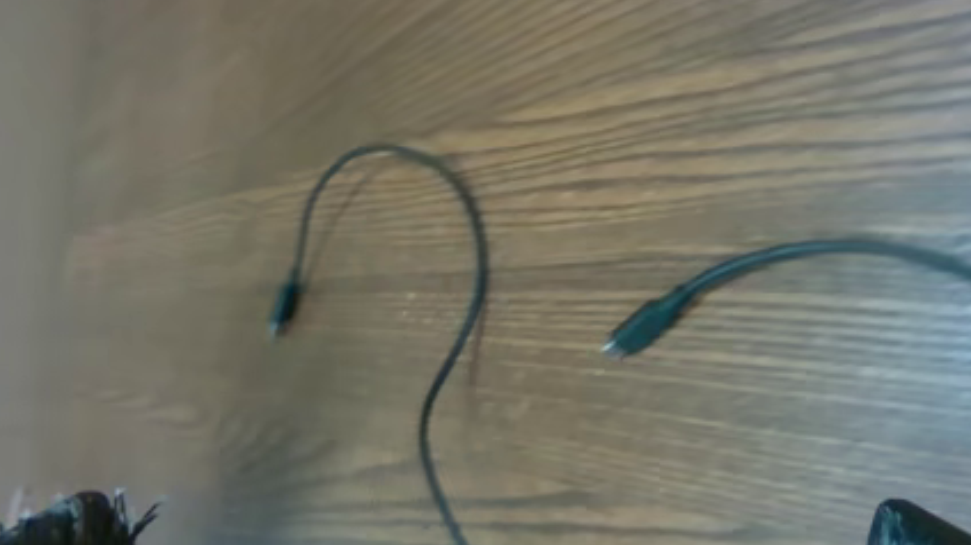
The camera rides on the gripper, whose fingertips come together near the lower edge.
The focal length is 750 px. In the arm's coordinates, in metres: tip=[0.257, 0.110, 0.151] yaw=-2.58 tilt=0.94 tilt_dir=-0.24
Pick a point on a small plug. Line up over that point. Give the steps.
Small plug: pixel (637, 333)
Going straight down, the gripper lands at: (902, 467)
Gap right in the picture: about -0.085 m
Gap up in the picture: about 0.043 m
Picture right, in the arm's axes = (cos(yaw), sin(yaw)) = (cos(-2.58), sin(-2.58)) = (-0.846, -0.533)
Picture up, in the arm's axes = (-sin(yaw), cos(yaw)) = (0.533, -0.846)
Move = gap right * picture right + gap up * picture up = -0.085 * (-0.846, -0.533) + 0.043 * (0.533, -0.846) = (0.095, 0.009) m
New position = tip + move = (0.257, 0.110) + (0.095, 0.009) = (0.352, 0.119) m
Distance to move = sqrt(0.095^2 + 0.009^2) = 0.095 m
Already lined up (within 0.02 m)? 0.095 >= 0.02, so no
